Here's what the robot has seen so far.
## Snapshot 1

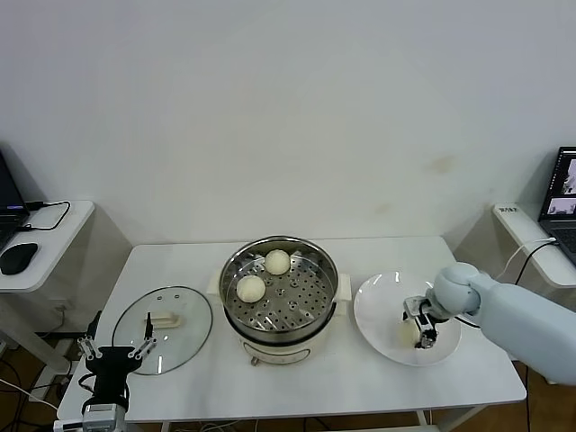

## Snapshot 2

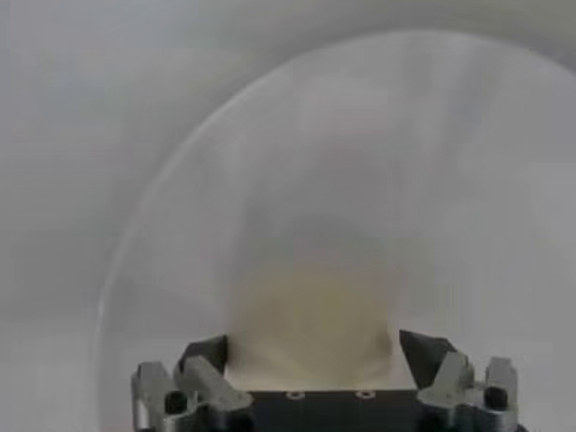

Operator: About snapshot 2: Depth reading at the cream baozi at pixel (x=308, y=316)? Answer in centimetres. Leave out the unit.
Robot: 24.7
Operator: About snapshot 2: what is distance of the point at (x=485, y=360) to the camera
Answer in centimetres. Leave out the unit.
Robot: 25.6
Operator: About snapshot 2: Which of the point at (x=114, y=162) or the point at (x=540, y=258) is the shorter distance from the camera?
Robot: point at (x=114, y=162)
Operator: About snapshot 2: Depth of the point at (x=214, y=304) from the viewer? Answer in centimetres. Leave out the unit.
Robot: 22.7
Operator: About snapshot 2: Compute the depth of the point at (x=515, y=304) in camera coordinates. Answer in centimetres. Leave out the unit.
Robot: 25.8
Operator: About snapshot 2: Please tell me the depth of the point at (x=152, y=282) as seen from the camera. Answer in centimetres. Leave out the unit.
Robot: 21.2
